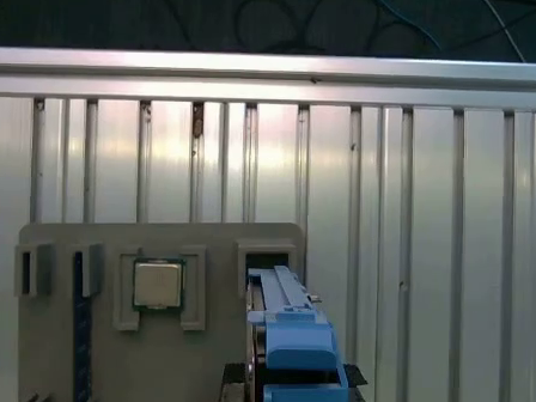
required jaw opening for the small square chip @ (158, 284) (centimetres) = 3.3
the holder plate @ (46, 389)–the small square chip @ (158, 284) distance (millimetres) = 116
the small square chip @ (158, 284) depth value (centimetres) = 33.4
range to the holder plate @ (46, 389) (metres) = 0.344
